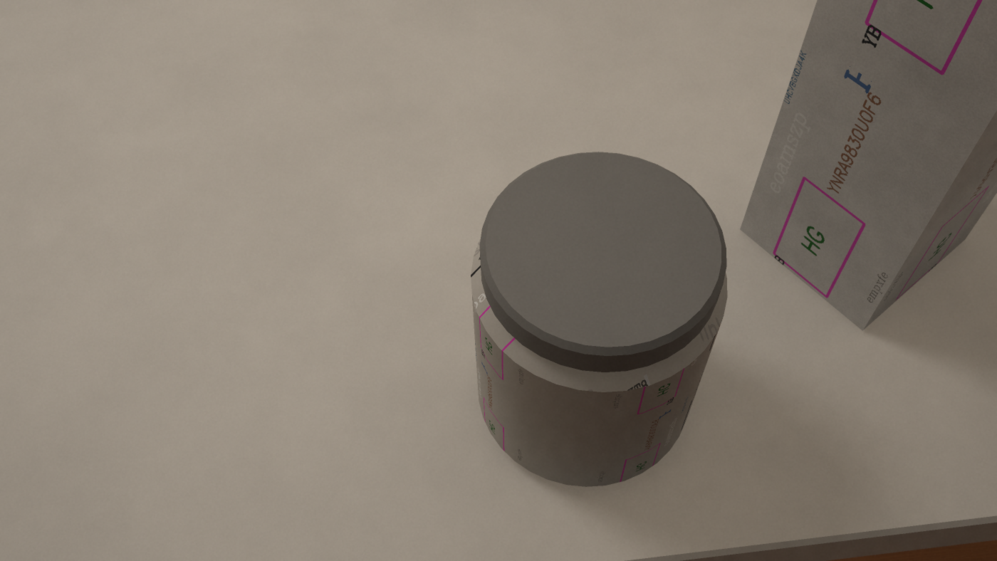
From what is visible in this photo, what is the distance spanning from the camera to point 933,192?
35.1cm

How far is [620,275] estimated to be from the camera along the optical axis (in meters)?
0.317

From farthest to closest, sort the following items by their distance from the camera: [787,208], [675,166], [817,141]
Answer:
[675,166], [787,208], [817,141]

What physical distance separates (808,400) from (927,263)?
0.081 metres

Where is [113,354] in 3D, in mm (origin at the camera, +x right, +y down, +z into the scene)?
(-167, 32, 428)

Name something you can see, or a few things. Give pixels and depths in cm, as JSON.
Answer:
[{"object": "jar", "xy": [594, 315], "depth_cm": 30.9}]

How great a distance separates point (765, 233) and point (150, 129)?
0.999 ft

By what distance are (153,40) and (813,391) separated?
0.381 m

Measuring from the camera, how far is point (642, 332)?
1.002 feet

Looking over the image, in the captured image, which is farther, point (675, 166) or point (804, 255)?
point (675, 166)

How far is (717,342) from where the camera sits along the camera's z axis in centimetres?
42.8

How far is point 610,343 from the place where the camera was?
0.303 metres

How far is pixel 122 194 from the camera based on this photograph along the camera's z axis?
47.5 cm

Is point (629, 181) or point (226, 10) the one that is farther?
point (226, 10)

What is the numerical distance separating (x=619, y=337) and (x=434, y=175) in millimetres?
200

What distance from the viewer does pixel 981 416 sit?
40.8cm

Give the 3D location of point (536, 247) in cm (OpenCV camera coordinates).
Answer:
(1.2, -1.1, 32.3)

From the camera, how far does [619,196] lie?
33.3 cm
